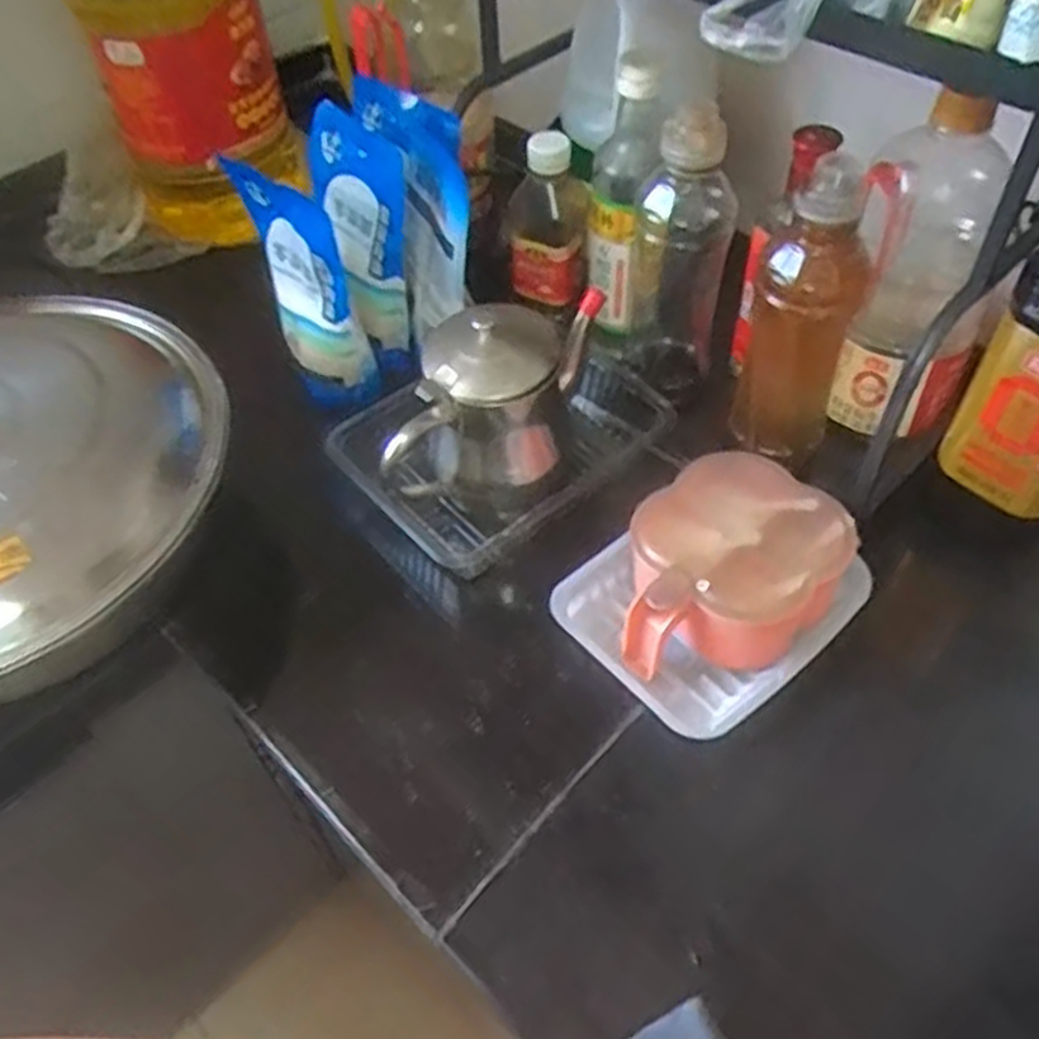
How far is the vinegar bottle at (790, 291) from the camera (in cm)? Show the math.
Endpoints: (849, 154), (759, 454)
True size: about 20.2 cm
Apparent size = sqrt((849 - 759)^2 + (454 - 154)^2) = 313 px
Focal length: about 920 px
Depth = focal length * true size / apparent size = 920 * 20.2 / 313 = 59.4 cm
